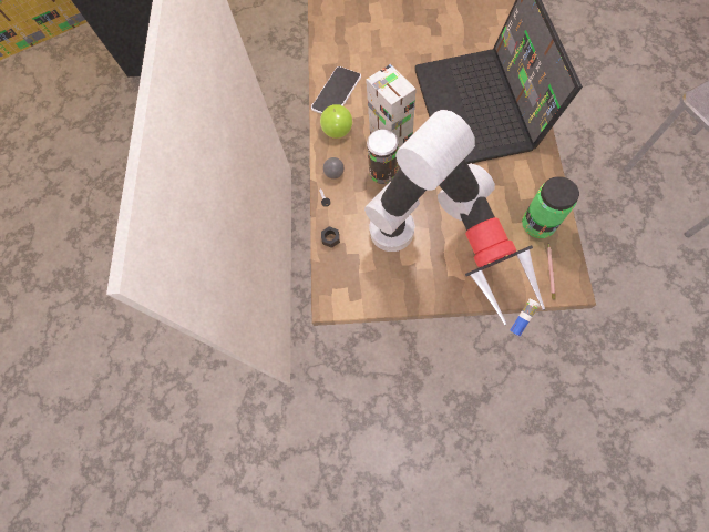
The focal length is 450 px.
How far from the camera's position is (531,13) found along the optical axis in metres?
0.98

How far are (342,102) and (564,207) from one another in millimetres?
594

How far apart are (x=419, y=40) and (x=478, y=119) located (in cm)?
30.0

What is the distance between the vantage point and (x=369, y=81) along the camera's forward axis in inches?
36.25

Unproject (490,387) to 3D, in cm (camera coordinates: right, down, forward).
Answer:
(53.2, 47.6, 177.3)

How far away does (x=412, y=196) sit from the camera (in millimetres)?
742

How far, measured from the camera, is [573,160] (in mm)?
2098

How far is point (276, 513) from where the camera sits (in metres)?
1.67

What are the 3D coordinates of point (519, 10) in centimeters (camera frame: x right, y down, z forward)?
(37.3, -57.9, 102.4)

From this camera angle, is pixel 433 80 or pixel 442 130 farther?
pixel 433 80

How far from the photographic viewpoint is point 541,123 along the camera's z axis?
1.00 m

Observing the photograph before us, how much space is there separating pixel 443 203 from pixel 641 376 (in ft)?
4.54

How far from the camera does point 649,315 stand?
71.76 inches

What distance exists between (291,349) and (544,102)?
1.33 metres

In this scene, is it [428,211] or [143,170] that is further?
[428,211]

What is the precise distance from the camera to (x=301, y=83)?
238.4 cm

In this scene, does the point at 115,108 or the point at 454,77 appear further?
the point at 115,108

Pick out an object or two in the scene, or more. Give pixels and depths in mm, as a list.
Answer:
- battery (524, 317): 825 mm
- ball (334, 167): 1025 mm
- can (382, 155): 943 mm
- box (391, 103): 897 mm
